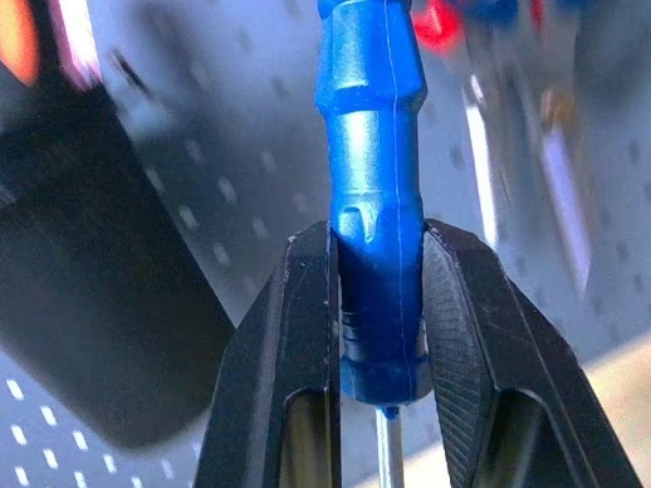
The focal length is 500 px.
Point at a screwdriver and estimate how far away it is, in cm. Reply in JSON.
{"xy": [370, 165], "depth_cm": 9.5}
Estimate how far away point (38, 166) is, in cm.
14.0
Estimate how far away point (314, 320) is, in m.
0.067
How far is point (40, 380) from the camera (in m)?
0.173
